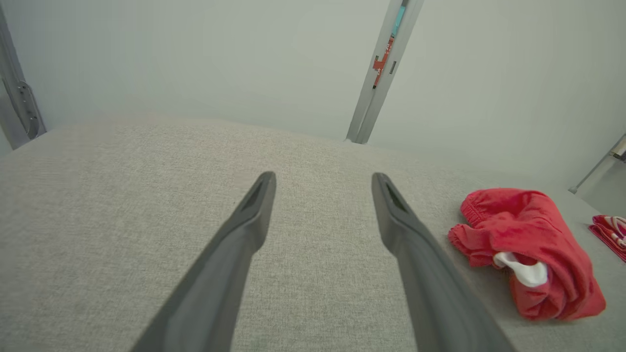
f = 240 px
Q: Taking depth into account, what's the distance between the surface at (283, 87) and the surface at (485, 205)?
A: 0.582 m
Q: From this vantage point, how far off is the surface at (485, 205)?
A: 0.281 m
Q: Camera distance of the surface at (309, 340)?
A: 0.170 m
Q: Compute the depth of the surface at (119, 294) in camera coordinates.
A: 0.165 m
Q: If you stretched a string from the surface at (54, 189) straight to the surface at (119, 294), how long would it be?
A: 0.153 m
Q: Depth to the surface at (419, 117), please.
A: 0.762 m
Q: Give me the range from the camera to the surface at (283, 87).
A: 0.698 m
